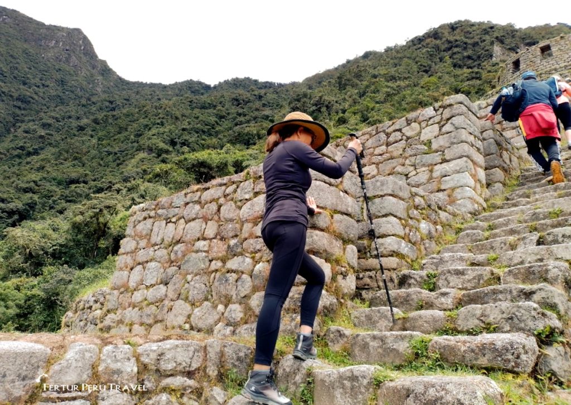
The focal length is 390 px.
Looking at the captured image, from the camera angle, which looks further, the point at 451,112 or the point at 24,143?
the point at 24,143

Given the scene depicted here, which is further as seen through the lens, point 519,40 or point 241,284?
point 519,40

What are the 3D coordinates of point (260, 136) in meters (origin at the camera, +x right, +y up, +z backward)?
(-2.32, 6.14, -35.94)

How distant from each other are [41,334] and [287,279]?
5.03ft

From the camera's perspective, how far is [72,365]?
2.12 m

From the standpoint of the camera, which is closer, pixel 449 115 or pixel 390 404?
pixel 390 404

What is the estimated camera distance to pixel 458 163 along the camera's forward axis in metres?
5.31

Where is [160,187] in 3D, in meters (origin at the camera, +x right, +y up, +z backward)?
(-7.63, 0.89, -23.56)

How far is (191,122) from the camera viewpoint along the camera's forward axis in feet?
147

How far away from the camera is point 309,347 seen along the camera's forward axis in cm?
238

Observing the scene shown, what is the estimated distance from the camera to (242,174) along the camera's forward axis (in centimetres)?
401

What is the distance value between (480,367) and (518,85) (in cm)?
471

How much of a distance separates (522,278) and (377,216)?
1.53 meters

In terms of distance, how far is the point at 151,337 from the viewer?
2.47 m

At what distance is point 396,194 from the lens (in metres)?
4.03

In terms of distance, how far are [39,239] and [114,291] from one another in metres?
15.6

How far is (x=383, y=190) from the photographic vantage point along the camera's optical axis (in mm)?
4027

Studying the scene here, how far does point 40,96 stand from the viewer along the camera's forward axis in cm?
7175

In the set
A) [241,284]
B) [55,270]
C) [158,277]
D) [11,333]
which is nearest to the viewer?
[11,333]

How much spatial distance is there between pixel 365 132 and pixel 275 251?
17.2 ft

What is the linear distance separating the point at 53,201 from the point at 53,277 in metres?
25.0

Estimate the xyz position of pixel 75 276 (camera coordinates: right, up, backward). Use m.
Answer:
(-6.73, -2.36, -12.35)

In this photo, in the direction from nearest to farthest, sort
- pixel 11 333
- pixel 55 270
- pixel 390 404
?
pixel 390 404
pixel 11 333
pixel 55 270
